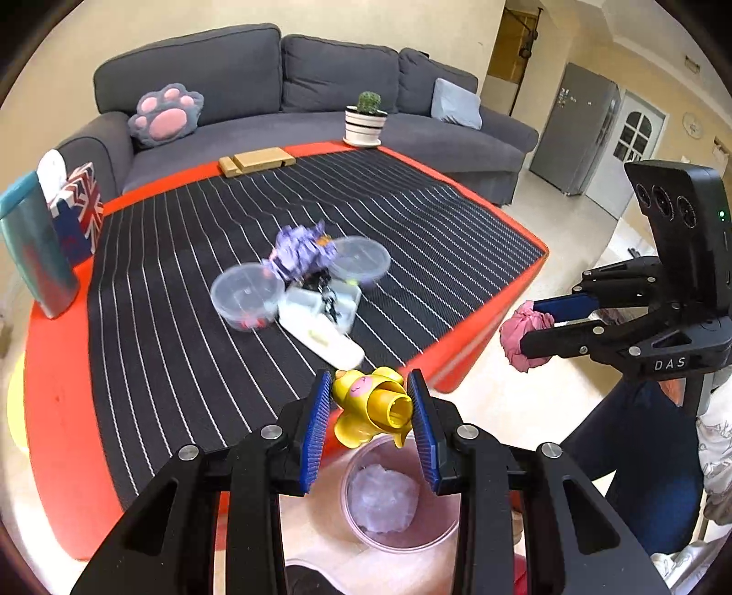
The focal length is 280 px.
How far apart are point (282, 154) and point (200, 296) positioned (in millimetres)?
344

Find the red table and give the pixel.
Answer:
(55, 412)

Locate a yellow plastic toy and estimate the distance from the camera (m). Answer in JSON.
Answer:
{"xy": [371, 408], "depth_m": 0.098}

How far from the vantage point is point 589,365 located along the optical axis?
2.872 ft

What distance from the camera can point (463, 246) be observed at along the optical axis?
344 millimetres

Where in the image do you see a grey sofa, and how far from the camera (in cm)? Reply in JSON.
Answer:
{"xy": [320, 78], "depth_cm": 90.9}

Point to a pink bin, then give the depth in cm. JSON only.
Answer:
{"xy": [439, 531], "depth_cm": 34.5}

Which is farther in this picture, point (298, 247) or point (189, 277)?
point (189, 277)

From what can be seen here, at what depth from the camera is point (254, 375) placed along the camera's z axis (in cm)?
18.4

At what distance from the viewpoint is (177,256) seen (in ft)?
0.794

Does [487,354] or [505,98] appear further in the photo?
[505,98]

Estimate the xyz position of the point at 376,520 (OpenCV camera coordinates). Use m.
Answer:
(0.015, 0.433, 0.462)

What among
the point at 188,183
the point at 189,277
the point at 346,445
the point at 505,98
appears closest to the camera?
the point at 346,445

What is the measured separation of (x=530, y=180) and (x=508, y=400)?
279.1 centimetres

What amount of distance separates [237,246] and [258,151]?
0.985ft

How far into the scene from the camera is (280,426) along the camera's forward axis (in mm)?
82

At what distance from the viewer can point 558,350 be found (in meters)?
0.132

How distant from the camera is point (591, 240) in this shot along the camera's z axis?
1.789m

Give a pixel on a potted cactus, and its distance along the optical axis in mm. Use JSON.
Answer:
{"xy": [365, 121], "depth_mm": 503}

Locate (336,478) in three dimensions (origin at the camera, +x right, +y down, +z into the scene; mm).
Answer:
(-71, 372, 538)

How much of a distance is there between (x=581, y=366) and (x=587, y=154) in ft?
9.893

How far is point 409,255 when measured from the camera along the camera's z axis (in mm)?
307
